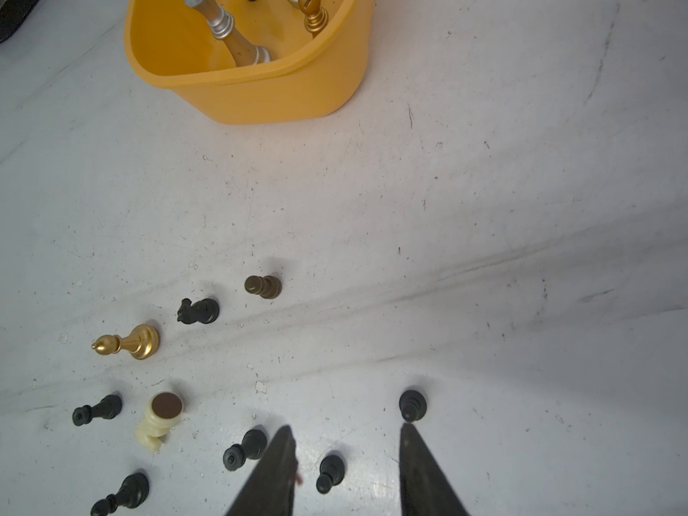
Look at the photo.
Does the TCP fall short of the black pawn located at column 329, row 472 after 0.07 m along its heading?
No.
